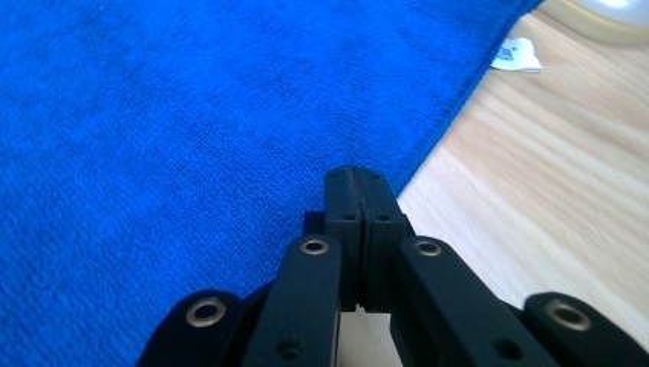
Find the small white tag and give the pixel. (x=516, y=54)
Depth order question: does the surface at (x=173, y=142) come after the surface at (x=294, y=268) going away from the camera? Yes
